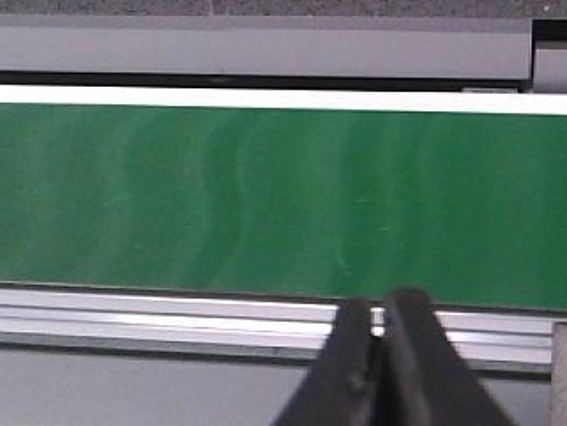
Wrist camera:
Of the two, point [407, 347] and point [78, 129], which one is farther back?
Point [78, 129]

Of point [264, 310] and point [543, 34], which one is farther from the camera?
Point [543, 34]

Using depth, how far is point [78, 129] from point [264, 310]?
17.6 centimetres

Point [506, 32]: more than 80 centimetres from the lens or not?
No

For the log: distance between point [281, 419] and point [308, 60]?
55.3 centimetres

